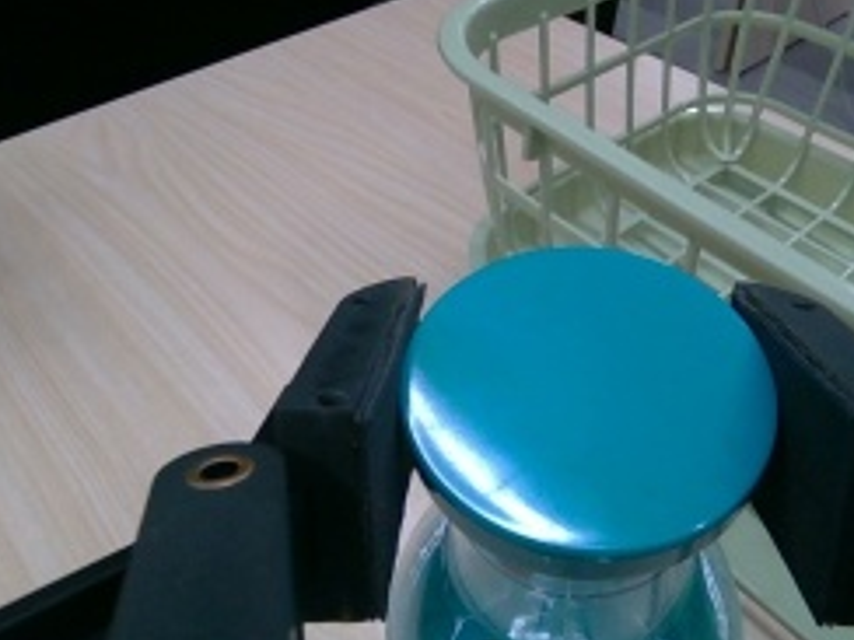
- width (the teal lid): 3.7 centimeters
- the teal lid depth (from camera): 7.6 centimeters
